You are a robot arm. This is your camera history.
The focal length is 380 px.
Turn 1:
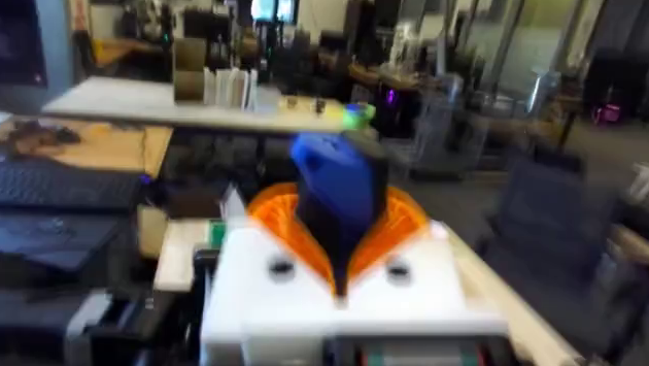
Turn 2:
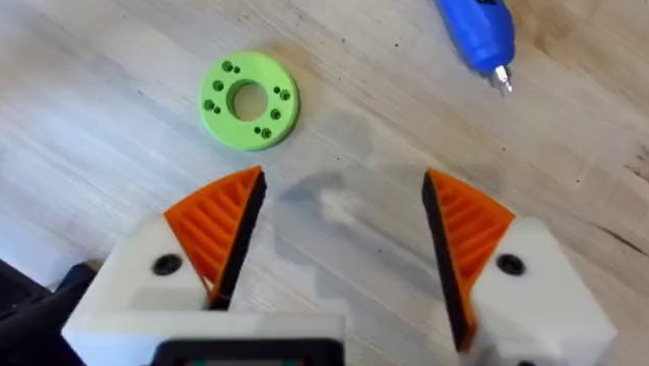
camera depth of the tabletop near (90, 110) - 36 cm
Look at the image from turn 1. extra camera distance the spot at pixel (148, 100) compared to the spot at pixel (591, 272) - 36 cm
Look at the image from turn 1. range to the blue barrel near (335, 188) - 17 cm
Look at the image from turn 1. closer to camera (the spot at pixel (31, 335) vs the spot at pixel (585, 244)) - The spot at pixel (31, 335)
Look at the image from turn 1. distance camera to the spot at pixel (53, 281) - 70 cm
